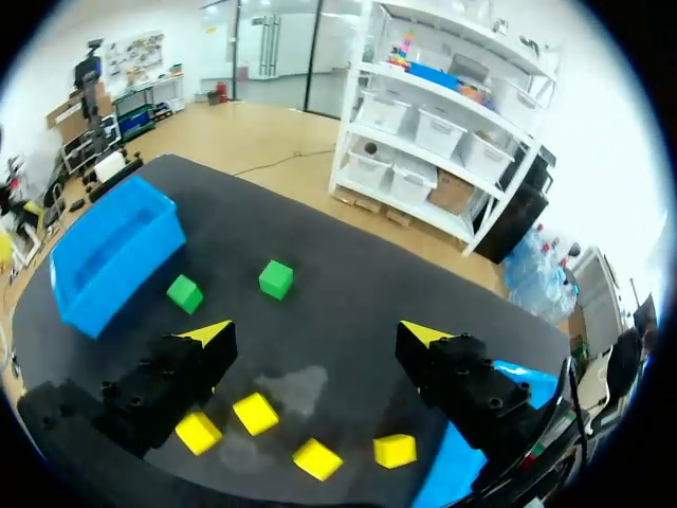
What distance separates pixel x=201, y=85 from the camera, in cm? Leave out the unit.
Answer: 335.4
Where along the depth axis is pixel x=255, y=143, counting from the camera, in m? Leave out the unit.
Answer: 2.045
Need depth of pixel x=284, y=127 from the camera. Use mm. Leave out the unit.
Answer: 2392
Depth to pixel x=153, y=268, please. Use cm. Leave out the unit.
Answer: 24.7
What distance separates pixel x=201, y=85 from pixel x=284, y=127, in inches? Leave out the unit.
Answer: 125.5
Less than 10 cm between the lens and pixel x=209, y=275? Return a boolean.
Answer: False
